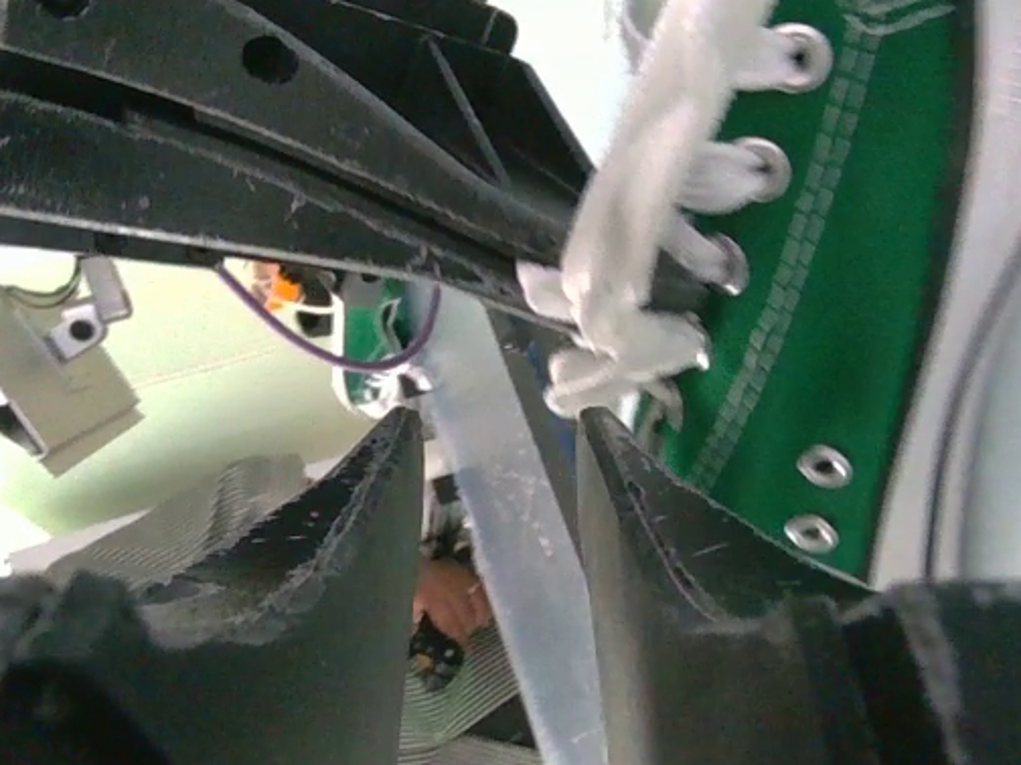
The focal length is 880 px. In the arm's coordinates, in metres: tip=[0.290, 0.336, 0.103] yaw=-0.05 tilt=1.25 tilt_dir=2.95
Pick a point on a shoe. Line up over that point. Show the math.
Shoe: at (884, 35)
Where the gripper would land: (958, 295)
Offset right in the image ≈ 0.001 m
Offset up in the image ≈ 0.060 m
Image right, in the arm's axes = (cos(yaw), sin(yaw)) = (cos(-0.05), sin(-0.05)) = (0.999, -0.050)
Image up, in the arm's axes = (-sin(yaw), cos(yaw)) = (0.050, 0.999)
Move = offset right × image right + offset up × image up = 0.001 × (0.999, -0.050) + 0.060 × (0.050, 0.999) = (0.004, 0.060) m
Target = tip + move = (0.290, 0.336) + (0.004, 0.060) = (0.294, 0.396) m
Distance to move = √(0.004² + 0.060²) = 0.060 m
Lined up before moving (within 0.02 m)? 0.060 ≥ 0.02, so no
